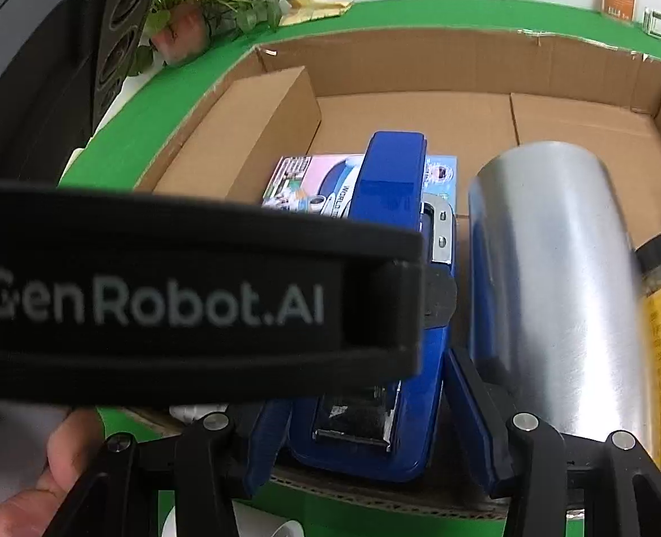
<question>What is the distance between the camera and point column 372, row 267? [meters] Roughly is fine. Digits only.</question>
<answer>0.06</answer>
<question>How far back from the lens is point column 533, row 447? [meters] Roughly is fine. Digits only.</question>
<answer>0.06</answer>
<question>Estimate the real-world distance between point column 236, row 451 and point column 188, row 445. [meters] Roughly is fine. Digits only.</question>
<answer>0.01</answer>
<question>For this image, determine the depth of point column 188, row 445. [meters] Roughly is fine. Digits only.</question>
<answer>0.07</answer>
